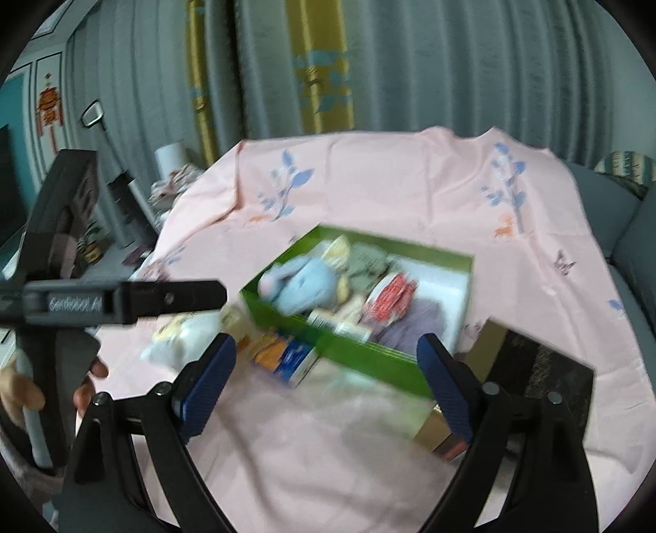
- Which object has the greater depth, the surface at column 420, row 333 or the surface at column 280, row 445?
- the surface at column 420, row 333
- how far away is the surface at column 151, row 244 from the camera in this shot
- approximately 1229 mm
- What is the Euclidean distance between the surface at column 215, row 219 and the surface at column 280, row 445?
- approximately 625 mm
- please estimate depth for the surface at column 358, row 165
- approximately 571 mm
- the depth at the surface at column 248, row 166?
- approximately 650 mm
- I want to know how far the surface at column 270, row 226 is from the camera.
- approximately 579 mm
